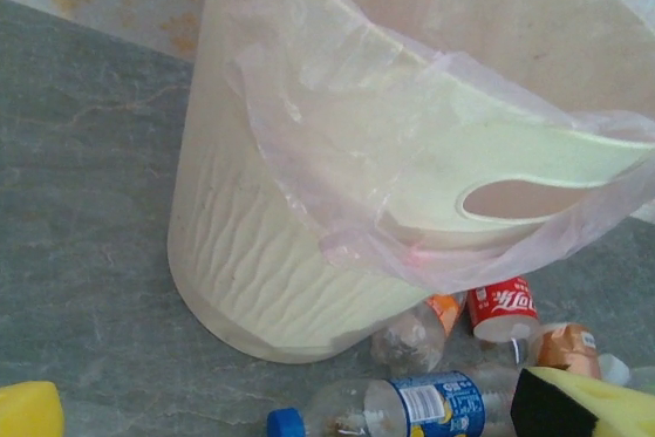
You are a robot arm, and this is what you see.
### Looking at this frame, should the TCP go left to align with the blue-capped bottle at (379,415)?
no

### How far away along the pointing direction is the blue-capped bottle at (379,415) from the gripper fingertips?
about 18 centimetres

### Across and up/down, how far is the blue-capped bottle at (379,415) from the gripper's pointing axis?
7 centimetres right; 21 centimetres down

